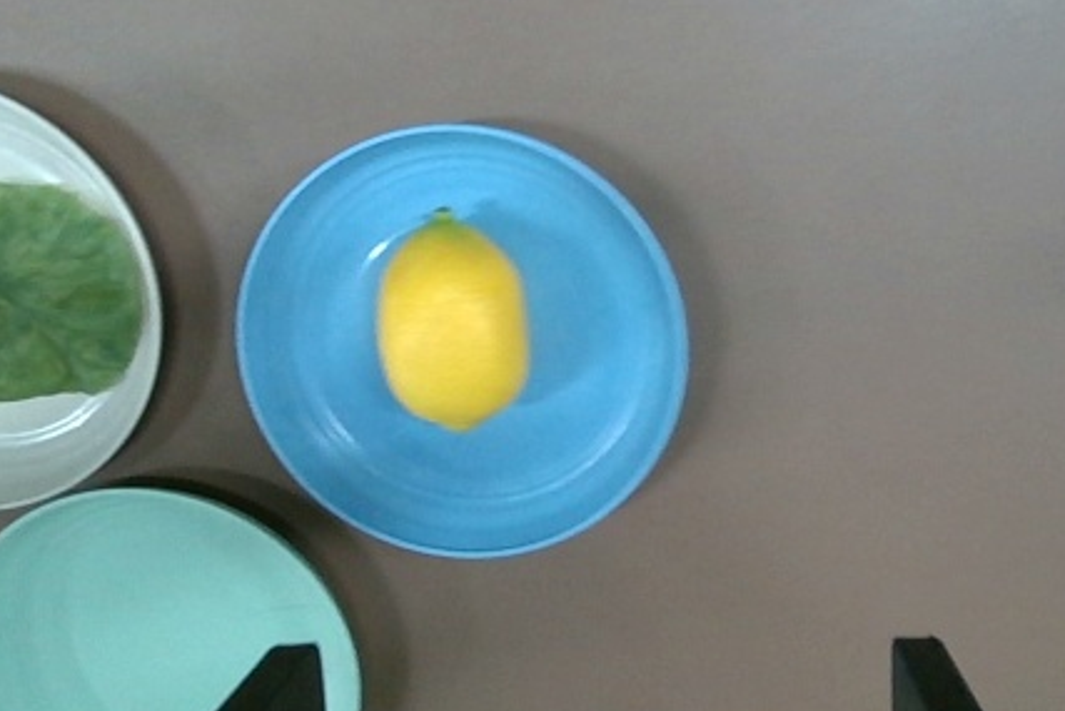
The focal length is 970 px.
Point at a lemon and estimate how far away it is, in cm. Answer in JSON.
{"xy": [450, 313], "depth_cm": 38.2}
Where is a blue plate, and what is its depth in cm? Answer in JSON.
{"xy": [515, 485], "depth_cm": 45.4}
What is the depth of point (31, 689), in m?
0.475
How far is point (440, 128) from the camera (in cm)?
40.5
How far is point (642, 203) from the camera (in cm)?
43.6
